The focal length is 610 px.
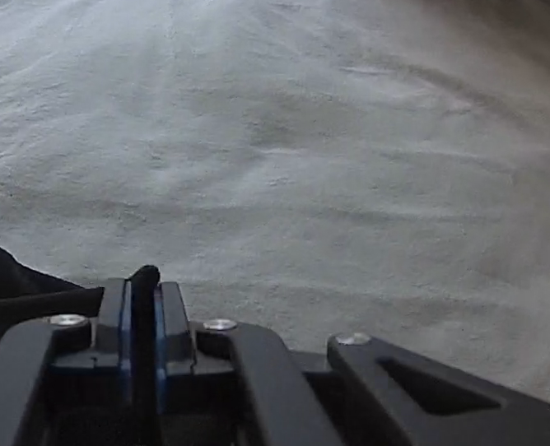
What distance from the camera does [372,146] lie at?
370 mm

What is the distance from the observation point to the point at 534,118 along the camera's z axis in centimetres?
40.6

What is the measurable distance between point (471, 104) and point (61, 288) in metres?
0.304

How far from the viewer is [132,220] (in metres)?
0.307

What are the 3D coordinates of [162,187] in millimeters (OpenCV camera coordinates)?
(-61, -19, 330)

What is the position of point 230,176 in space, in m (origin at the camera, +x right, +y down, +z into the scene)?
(-0.025, -0.026, 0.342)

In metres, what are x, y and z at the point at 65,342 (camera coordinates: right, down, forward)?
(-0.033, 0.020, 0.095)

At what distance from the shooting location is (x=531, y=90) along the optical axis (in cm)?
43.6

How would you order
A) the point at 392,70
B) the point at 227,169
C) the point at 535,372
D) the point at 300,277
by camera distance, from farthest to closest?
the point at 392,70
the point at 227,169
the point at 300,277
the point at 535,372

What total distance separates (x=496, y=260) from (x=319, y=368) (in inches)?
9.34

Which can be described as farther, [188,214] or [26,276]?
[188,214]

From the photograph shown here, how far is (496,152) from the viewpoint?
37.2 cm

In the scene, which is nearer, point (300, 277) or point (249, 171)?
point (300, 277)

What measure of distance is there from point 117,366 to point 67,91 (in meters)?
0.347

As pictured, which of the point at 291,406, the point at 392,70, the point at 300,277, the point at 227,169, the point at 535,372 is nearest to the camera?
the point at 291,406

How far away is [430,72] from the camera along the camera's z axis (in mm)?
449

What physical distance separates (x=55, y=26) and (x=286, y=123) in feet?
0.803

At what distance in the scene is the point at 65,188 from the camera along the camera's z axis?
0.320 metres

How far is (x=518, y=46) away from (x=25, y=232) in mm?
438

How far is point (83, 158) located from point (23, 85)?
0.109 metres

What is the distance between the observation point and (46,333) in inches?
3.63

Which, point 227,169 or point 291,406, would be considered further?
point 227,169

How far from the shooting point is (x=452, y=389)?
0.267 ft
